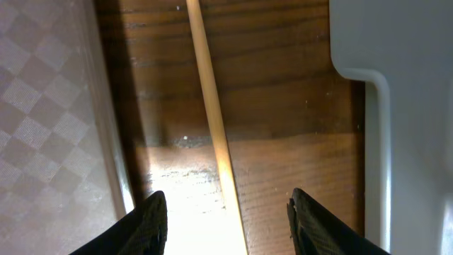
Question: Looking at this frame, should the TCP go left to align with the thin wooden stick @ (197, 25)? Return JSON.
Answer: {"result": true}

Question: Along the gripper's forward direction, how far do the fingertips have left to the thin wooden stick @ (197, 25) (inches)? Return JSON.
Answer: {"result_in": 2.0}

